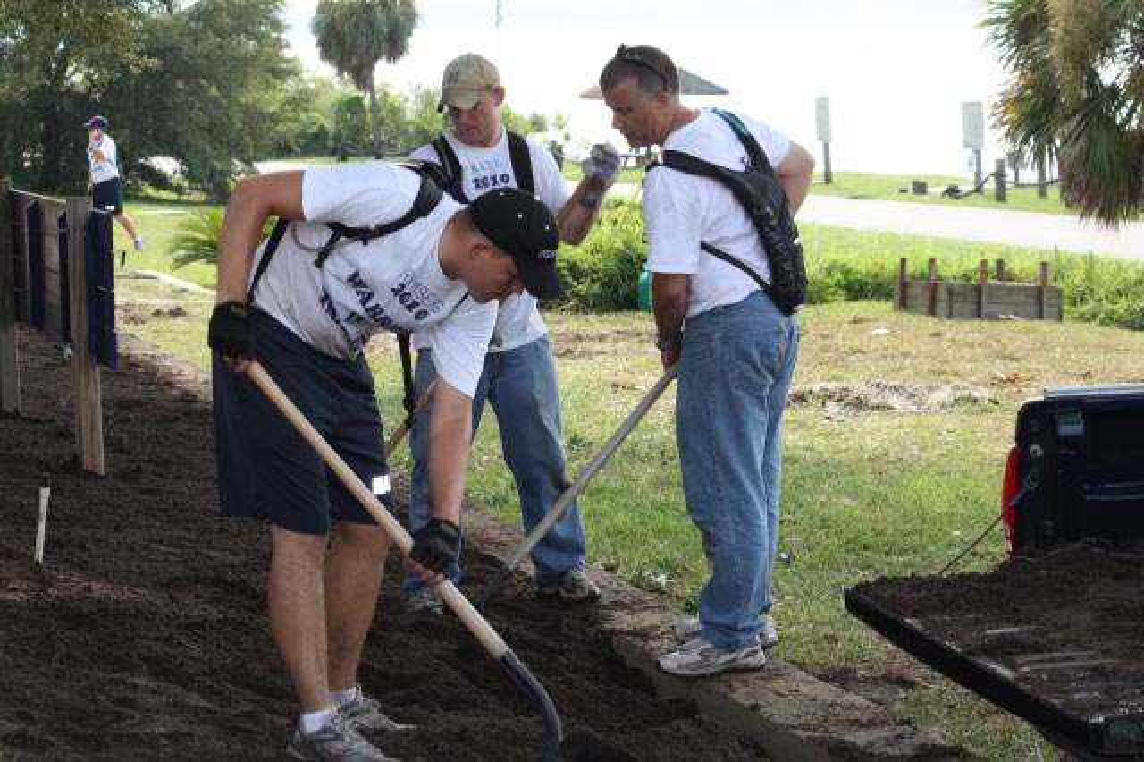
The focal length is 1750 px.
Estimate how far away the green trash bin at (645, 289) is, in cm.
1293.0
